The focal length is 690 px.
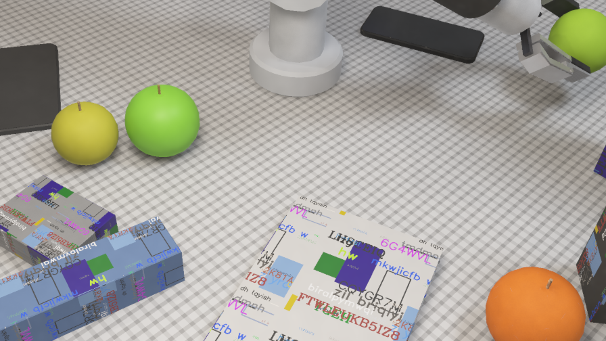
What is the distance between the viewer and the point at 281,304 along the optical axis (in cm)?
57.0

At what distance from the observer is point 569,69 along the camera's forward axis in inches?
28.23

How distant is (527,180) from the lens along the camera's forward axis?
0.724 metres

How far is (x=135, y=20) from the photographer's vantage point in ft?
2.980

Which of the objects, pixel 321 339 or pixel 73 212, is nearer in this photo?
pixel 321 339

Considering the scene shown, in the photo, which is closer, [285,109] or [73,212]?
[73,212]

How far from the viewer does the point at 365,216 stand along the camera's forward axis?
67.5 centimetres

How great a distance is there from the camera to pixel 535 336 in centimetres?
52.2

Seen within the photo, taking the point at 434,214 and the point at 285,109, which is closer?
the point at 434,214

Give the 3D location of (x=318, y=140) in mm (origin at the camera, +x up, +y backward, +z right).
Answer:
(33, -753, 17)

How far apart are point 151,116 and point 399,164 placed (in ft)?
0.856

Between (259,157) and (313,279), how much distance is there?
182 mm

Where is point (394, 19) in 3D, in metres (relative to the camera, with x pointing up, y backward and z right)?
(0.203, -0.928, 0.123)

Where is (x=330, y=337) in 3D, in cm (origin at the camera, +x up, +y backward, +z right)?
(-13.3, -55.0, 2.2)

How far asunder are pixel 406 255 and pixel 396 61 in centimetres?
33.2

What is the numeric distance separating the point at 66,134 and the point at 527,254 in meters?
0.454

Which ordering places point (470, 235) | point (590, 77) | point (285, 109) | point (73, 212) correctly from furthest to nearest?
point (590, 77) > point (285, 109) > point (470, 235) > point (73, 212)

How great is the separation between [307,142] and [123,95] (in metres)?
0.222

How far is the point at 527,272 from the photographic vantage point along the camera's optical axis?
549 mm

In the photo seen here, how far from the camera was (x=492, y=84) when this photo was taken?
0.846 metres

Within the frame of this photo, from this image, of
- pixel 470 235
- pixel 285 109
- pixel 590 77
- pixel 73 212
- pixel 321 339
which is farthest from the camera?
pixel 590 77

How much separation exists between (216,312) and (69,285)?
4.79 inches

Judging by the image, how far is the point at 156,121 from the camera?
0.672m
